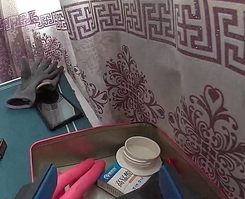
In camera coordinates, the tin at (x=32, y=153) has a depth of 20.1 cm.
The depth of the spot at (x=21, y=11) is 53.8 cm.
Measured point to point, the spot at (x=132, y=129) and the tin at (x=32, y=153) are 14.7 cm apart.
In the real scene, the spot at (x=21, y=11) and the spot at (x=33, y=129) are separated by 44.9 cm, point to point.
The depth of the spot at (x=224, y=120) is 13.7 cm.
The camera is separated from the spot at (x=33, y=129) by 34.9 cm.
